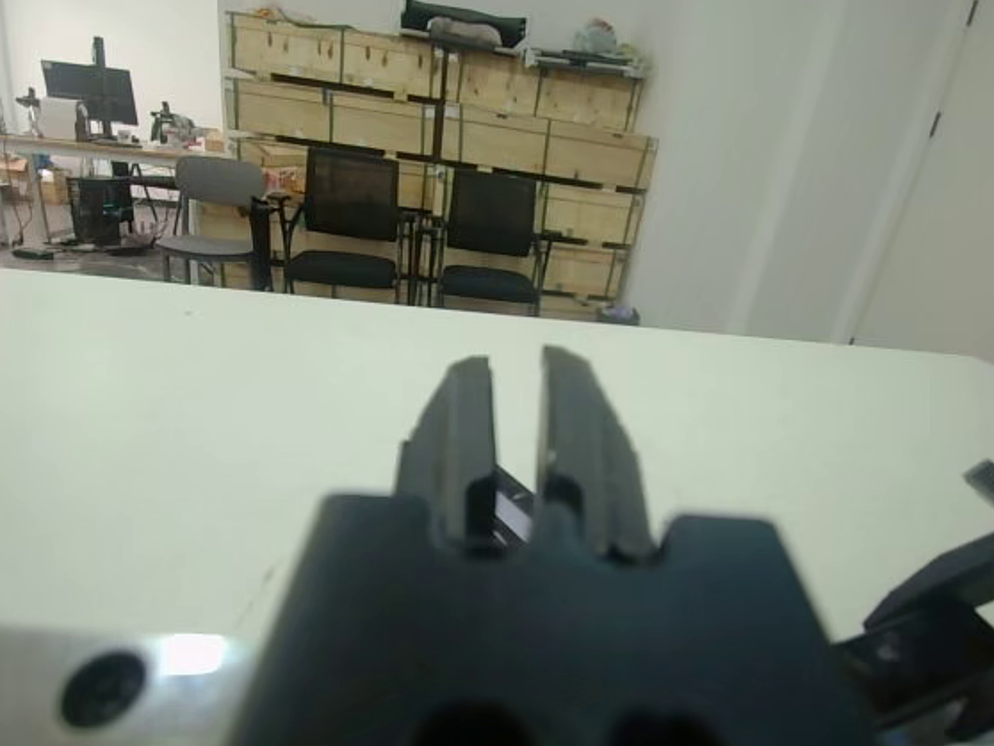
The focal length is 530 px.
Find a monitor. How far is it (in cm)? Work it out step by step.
Pixel: (72, 81)
Edge pixels: (47, 87), (132, 97)
Size in the image = sqrt((132 - 47)**2 + (97 - 87)**2) = 86 px
Actual size ~ 45.8 cm
Distance from the camera = focal length * actual size / size in the image = 530 * 45.8 / 86 = 282.3 cm
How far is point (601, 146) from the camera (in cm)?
257.3
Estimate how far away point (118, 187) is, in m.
3.228
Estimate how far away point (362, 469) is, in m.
0.312
